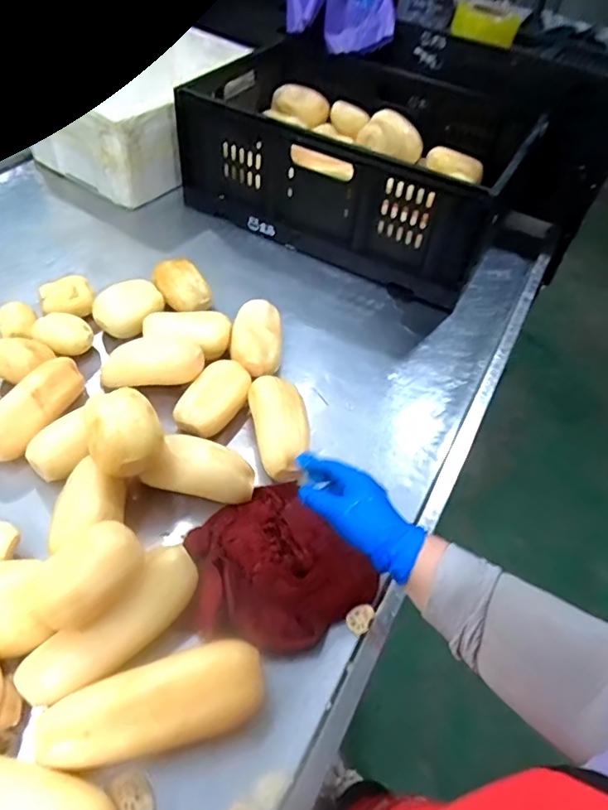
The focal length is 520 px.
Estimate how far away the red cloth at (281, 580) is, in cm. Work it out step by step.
Edges: (197, 631), (331, 527)
True span: about 19.0 cm
Span in pixels = sqrt((331 - 197)^2 + (631 - 527)^2) = 170 px
Distance from the camera = focal length * true span / span in pixels = 520 * 19.0 / 170 = 58.1 cm
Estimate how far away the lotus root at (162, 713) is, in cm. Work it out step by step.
Edges: (32, 745), (263, 675)
True span: about 21.9 cm
Span in pixels = sqrt((263 - 32)^2 + (745 - 675)^2) = 241 px
Distance from the camera = focal length * true span / span in pixels = 520 * 21.9 / 241 = 47.3 cm
